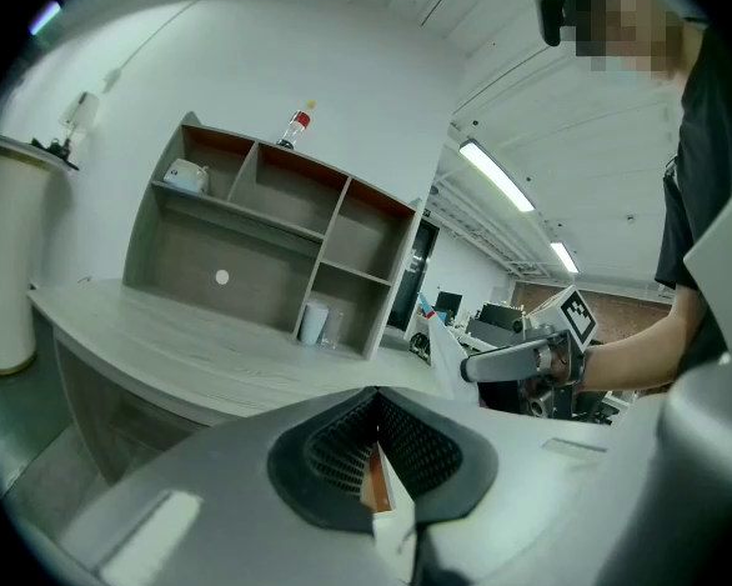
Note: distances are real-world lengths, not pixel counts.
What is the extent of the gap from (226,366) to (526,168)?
3.078 meters

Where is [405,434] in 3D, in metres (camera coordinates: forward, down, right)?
(0.073, 0.065, 0.017)

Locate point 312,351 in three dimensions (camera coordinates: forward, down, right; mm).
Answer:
(569, 184, -168)

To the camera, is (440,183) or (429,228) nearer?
(440,183)

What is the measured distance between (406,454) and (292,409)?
0.056 meters

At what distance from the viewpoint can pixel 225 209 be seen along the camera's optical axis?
50.2cm

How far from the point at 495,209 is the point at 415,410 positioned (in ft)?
12.245

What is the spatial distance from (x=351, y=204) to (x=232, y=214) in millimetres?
422

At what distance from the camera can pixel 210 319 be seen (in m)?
0.497

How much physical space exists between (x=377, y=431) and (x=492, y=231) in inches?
163.75

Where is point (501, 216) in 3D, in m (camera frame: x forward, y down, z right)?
(2.805, -1.399, 2.432)

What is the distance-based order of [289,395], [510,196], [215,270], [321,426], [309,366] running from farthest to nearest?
[510,196] > [215,270] > [309,366] > [289,395] > [321,426]

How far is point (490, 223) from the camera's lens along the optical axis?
309.4cm

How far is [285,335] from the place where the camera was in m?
0.616

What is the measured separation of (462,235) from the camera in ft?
12.189

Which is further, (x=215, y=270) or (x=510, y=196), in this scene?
(x=510, y=196)

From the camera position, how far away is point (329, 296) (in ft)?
2.306

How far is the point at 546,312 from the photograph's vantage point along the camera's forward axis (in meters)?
0.170

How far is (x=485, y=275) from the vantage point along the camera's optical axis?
4315 mm

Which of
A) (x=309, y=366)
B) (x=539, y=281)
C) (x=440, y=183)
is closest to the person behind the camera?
(x=309, y=366)

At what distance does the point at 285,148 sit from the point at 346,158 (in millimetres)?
249

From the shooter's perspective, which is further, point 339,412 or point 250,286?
point 250,286

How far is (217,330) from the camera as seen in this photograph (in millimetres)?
452
